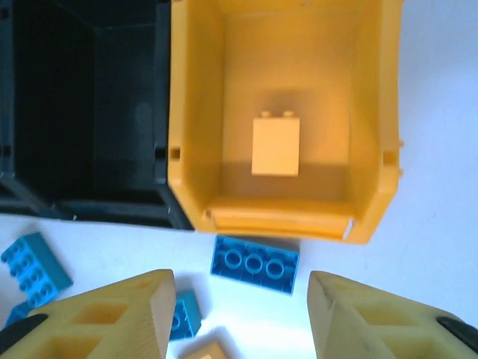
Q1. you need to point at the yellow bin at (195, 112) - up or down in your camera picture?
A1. It's up.

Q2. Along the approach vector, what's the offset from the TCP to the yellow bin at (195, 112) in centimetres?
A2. 11 cm more.

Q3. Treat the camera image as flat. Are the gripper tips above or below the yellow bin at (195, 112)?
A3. The gripper tips appear below the yellow bin at (195, 112) in the camera image.

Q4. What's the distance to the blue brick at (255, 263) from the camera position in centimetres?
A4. Roughly 22 cm from the viewpoint.

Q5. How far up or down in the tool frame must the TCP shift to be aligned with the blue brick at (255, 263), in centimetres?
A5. Go 8 cm down.

